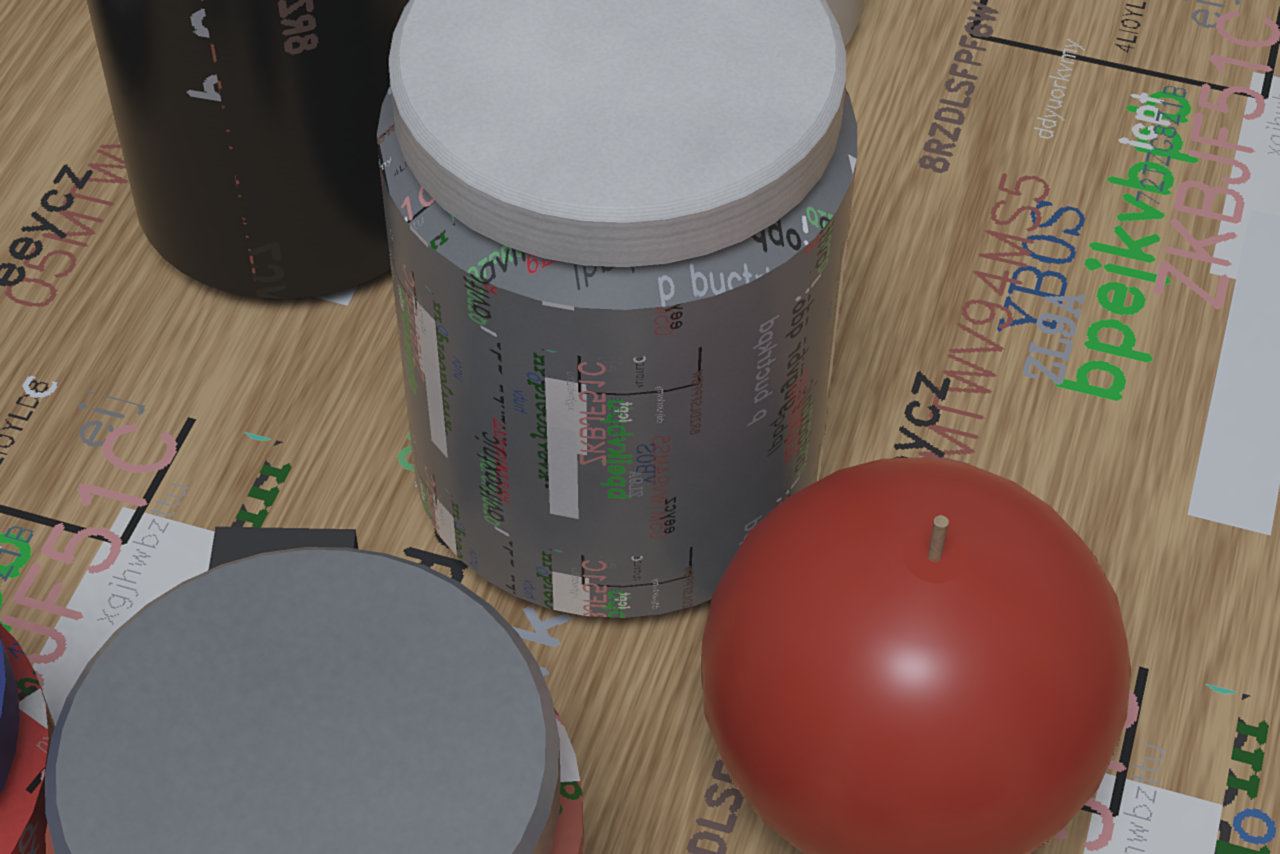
Operator: Depth order question: does point column 345, row 117 come after the jar at column 615, row 281 going away from the camera?
Robot: yep
Operator: Is point column 222, row 573 nearer the camera than point column 586, row 800 is?
Robot: yep
Operator: In this picture, how far from the camera is point column 727, row 118?
Robot: 0.395 m
Operator: what's the real distance the jar at column 615, row 281 to point column 586, row 800
Robot: 0.113 m
Operator: Give the depth of point column 165, row 400 relative to the camera.
Robot: 0.511 m
Operator: From the camera, how far is point column 404, row 351?
Robot: 0.449 m
Operator: What is the distance between the camera and point column 187, row 174?
Robot: 0.496 m
Operator: From point column 187, row 174, how far is point column 222, row 573?
Robot: 0.157 m
